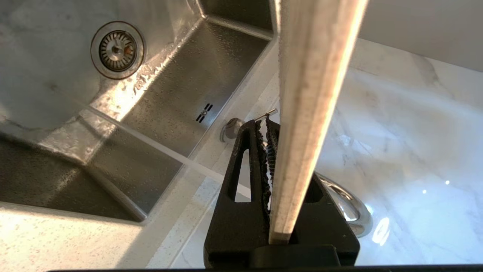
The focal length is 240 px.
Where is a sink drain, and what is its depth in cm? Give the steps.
Location: (118, 44)
Edge pixels: (117, 21), (117, 79)
Apparent size = 79 - 21 = 58 px
True size: about 11.5 cm
Distance = focal length * true size / apparent size = 240 * 11.5 / 58 = 47.6 cm
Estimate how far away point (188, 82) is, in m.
0.58
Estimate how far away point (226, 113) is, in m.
0.53
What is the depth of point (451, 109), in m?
0.54
